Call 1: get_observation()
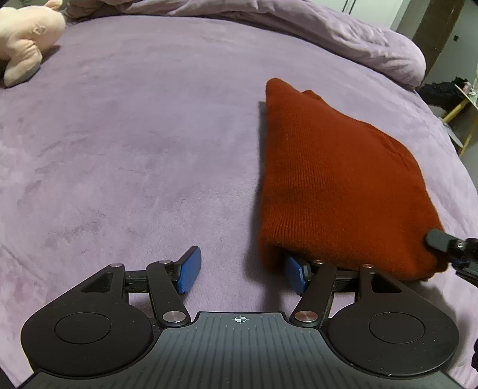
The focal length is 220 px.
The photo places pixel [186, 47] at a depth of 0.388 metres.
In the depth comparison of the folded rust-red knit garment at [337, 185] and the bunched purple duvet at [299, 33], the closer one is the folded rust-red knit garment.
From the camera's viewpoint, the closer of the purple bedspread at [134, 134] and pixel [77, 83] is the purple bedspread at [134, 134].
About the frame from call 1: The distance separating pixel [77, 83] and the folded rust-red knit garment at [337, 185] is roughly 0.409 metres.
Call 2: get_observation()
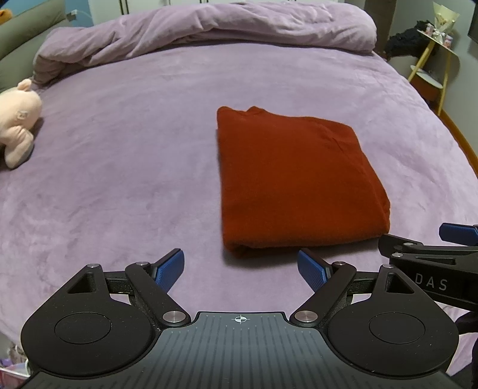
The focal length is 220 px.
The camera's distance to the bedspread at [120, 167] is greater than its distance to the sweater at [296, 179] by 0.088 metres.
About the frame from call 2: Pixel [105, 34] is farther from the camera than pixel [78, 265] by 0.367 metres.
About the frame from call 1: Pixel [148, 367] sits 0.039 metres from the camera.
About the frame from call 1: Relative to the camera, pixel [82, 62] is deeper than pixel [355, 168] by 0.138 metres.
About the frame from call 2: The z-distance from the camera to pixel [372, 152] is 0.349 metres.
